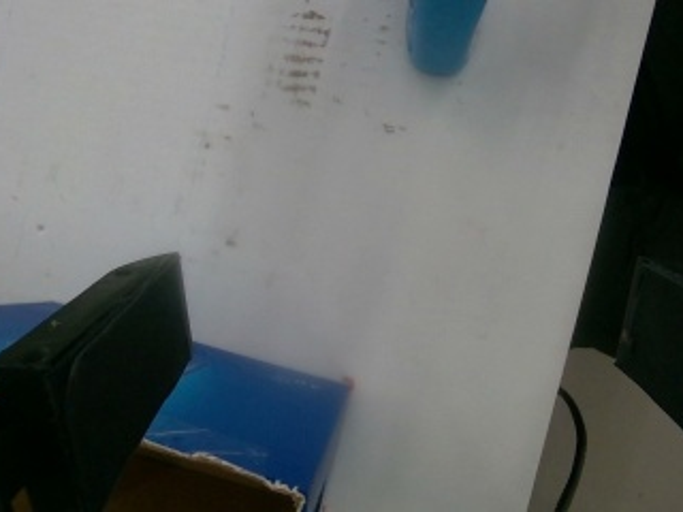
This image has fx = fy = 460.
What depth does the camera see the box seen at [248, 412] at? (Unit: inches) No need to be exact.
10 in

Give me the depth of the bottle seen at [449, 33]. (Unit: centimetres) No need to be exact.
27 cm

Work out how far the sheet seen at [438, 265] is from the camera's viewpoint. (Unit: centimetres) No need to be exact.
33 cm

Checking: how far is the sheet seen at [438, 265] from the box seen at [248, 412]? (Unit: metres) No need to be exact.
0.17 m

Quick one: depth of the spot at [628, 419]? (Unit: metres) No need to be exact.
0.93 m

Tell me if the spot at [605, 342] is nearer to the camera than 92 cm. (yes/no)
yes

